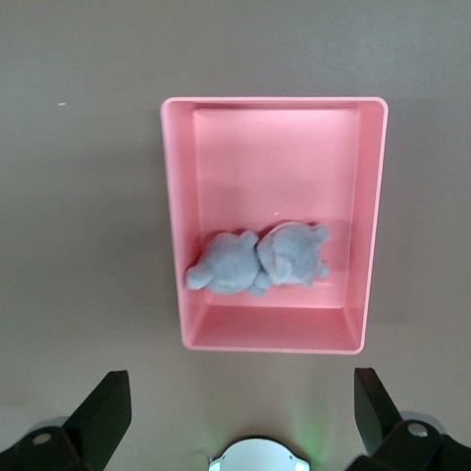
1. Left or right: where is the small pale grey plush toy at pixel 229,269 relative to the jaws?
Left
2. Is the pink bin at pixel 259,162 left or right of the gripper, and by how much?
Right 0.4 cm
3. Point the gripper at the pink bin at pixel 259,162: going by the camera picture, up or down?
Up
4. How far ahead along the tool axis is the small pale grey plush toy at pixel 229,269 from the TCP?
34.0 cm
5. Given the gripper's current pointing direction, how far ahead of the fingertips is the pink bin at pixel 259,162?
36.9 cm
